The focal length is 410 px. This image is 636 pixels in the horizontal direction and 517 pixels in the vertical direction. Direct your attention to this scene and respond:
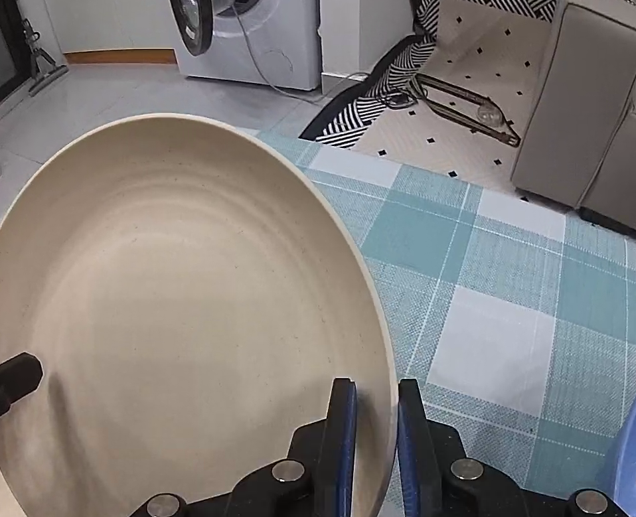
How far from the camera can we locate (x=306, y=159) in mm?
361

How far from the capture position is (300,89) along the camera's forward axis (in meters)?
1.309

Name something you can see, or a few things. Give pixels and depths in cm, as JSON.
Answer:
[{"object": "raised plate", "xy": [180, 336], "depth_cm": 15.2}]

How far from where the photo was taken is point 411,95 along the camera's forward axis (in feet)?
3.981

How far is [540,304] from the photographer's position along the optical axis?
0.253 m

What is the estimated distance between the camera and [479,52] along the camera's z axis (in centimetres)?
135.8

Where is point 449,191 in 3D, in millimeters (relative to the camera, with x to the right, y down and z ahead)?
(108, -57, 324)

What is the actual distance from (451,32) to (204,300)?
1.599 metres

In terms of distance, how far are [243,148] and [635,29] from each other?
76.2 centimetres

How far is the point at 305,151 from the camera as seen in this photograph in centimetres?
36.8

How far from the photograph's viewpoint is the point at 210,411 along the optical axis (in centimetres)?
14.3

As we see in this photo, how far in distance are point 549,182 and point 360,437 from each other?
3.017 ft

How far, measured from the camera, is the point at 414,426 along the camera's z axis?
0.088 metres

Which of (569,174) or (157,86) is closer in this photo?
(569,174)

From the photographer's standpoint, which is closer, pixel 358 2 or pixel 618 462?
pixel 618 462

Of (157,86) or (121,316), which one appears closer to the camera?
(121,316)

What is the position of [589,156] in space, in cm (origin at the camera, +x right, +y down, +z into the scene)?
(57.9, -23.8, 72.3)

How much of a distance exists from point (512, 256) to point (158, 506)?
28.3 centimetres
